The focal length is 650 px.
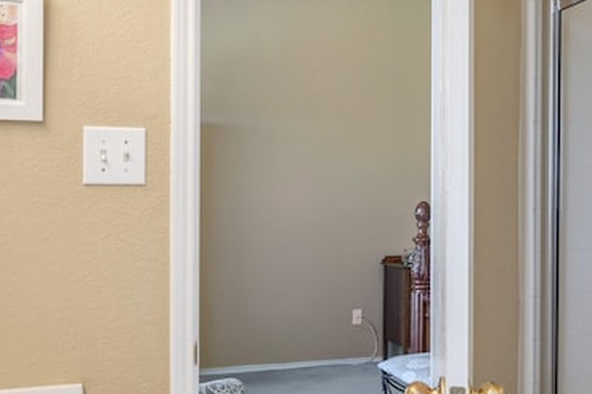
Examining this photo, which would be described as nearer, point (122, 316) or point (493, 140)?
point (122, 316)

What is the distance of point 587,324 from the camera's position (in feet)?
5.36

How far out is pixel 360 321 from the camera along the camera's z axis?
181 inches

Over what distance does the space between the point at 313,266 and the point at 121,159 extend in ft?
10.7

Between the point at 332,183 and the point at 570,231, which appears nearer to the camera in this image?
the point at 570,231

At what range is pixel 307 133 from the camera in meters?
4.55

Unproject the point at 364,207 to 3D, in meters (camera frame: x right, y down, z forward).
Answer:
(0.50, 0.08, 4.64)

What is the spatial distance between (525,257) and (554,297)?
0.41ft

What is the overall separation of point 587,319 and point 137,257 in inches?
45.1

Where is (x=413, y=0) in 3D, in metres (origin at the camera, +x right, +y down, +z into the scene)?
(0.87, -1.44, 4.77)

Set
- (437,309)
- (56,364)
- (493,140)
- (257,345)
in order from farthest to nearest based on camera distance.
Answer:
(257,345) > (493,140) > (56,364) > (437,309)

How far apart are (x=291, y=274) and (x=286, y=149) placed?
867 mm

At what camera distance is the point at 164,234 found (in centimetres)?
137

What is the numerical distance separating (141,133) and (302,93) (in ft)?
10.7

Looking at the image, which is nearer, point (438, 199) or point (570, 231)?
point (438, 199)

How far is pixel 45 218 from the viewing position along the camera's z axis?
1.33 meters

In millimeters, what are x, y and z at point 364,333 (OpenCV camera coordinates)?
(500, 992, 4601)

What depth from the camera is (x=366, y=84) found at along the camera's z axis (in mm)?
4685

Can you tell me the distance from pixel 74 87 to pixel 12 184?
23 cm

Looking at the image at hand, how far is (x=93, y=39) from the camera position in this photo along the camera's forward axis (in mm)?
1357

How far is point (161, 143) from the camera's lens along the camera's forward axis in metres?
1.37

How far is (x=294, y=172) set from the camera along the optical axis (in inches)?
178

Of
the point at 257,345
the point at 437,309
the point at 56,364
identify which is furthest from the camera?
the point at 257,345
